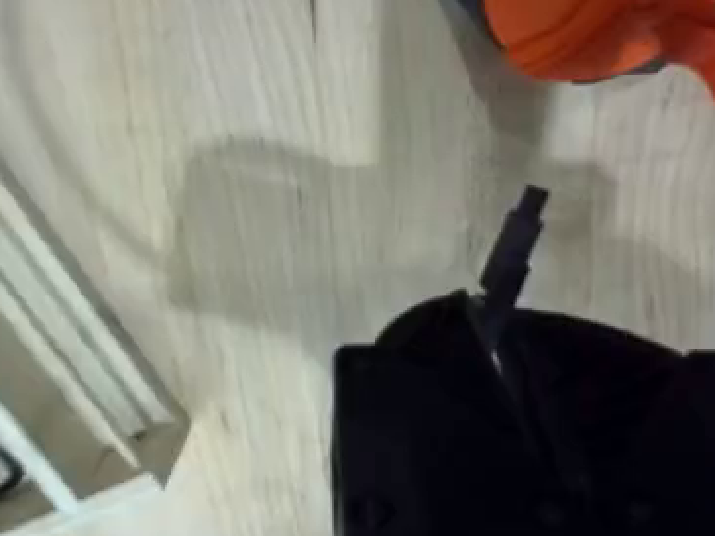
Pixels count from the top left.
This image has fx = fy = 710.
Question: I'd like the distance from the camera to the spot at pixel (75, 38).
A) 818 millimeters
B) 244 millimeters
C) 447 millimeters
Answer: B)

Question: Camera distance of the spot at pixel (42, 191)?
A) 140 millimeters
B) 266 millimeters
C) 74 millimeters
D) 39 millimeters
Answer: B)

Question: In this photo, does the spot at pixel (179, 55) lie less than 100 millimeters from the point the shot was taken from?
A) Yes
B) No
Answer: B)

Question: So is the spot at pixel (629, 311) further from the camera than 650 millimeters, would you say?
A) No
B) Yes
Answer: A)

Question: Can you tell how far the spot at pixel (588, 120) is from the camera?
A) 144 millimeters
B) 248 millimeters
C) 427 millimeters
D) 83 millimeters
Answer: B)

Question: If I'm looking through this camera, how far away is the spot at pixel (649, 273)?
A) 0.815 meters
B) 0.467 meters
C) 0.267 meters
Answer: C)

